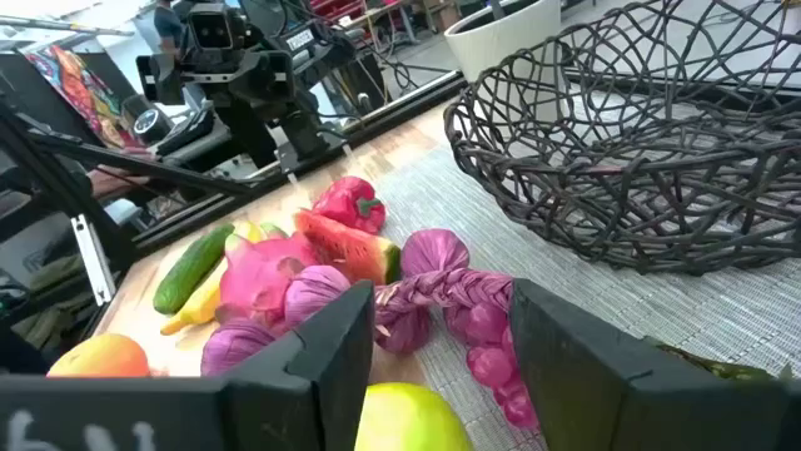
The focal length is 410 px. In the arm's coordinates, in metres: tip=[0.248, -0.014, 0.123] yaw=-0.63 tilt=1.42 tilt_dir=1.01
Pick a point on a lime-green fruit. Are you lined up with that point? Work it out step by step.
Lime-green fruit: pixel (406, 420)
Spot straight below the gripper: below the image
Error right in the image ≈ -0.039 m
Error up in the image ≈ 0.019 m
Image right, in the arm's axes = (cos(yaw), sin(yaw)) = (cos(-0.63), sin(-0.63)) = (0.808, -0.589)
Image up, in the arm's axes = (-sin(yaw), cos(yaw)) = (0.589, 0.808)
Move = error right × image right + error up × image up = -0.039 × (0.808, -0.589) + 0.019 × (0.589, 0.808) = (-0.020, 0.038) m
Goal = tip + move = (0.248, -0.014) + (-0.020, 0.038) = (0.228, 0.024) m
Length of the move = √((-0.020)² + 0.038²) = 0.043 m
Lined up (within 0.02 m)? 0.043 ≥ 0.02, so no
